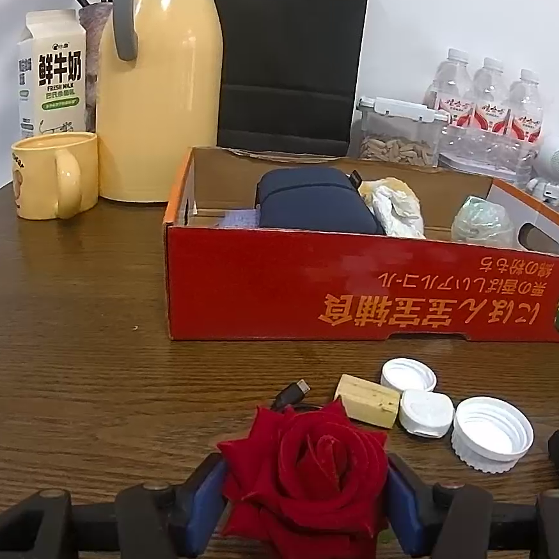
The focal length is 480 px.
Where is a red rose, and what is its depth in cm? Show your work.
Location: (307, 478)
Edges: (225, 496), (383, 488)
Size in the image = sqrt((383 - 225)^2 + (496 - 488)^2) = 158 px
True size: about 4.4 cm
Distance from the camera = focal length * true size / size in the image = 480 * 4.4 / 158 = 13.4 cm
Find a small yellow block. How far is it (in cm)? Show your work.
Location: (371, 403)
Edges: (336, 392), (398, 411)
Size in the image = sqrt((398 - 336)^2 + (411 - 392)^2) = 65 px
True size: about 3.1 cm
Distance from the camera = focal length * true size / size in the image = 480 * 3.1 / 65 = 22.9 cm
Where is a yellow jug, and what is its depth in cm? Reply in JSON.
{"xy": [161, 50], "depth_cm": 38.9}
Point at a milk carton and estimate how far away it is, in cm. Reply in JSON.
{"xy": [51, 50], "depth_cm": 42.7}
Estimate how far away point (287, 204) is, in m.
0.282
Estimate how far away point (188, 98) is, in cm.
43.4
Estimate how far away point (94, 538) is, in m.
0.091
